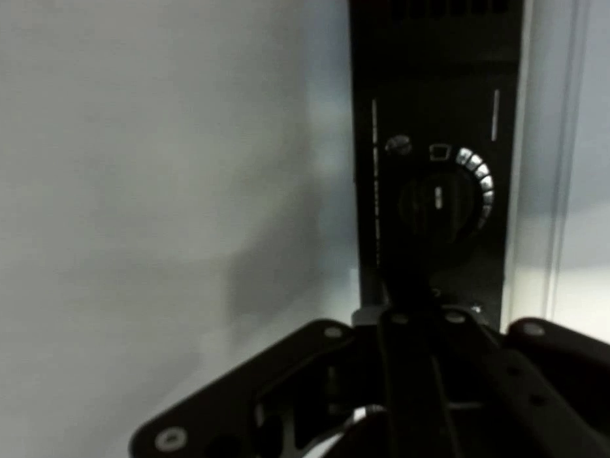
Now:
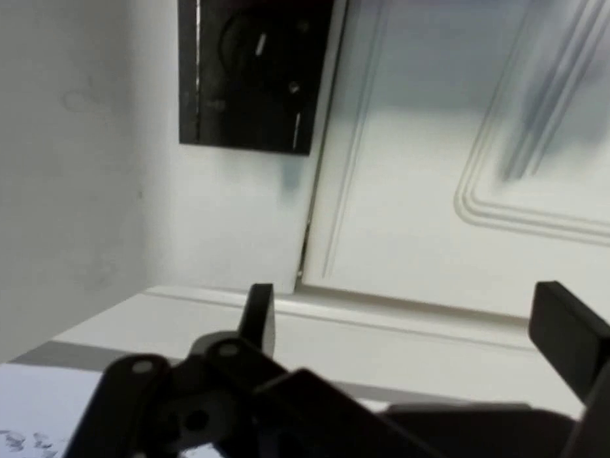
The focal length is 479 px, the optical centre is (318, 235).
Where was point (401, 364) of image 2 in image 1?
out of view
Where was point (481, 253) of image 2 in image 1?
out of view
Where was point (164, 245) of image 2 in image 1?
out of view
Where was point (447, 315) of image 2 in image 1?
out of view
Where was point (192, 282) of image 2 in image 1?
out of view
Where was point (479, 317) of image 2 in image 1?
out of view
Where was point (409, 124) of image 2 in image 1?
hidden
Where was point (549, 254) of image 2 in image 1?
out of view
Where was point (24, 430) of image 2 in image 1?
out of view
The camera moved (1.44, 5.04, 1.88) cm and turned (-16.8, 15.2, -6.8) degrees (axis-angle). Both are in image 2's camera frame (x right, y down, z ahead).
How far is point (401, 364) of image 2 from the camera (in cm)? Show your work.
Match in image 1: out of view, so can't triangulate
Depth ≈ 28.0 cm
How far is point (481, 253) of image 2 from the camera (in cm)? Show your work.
Match in image 1: out of view, so can't triangulate
Depth ≈ 23.1 cm
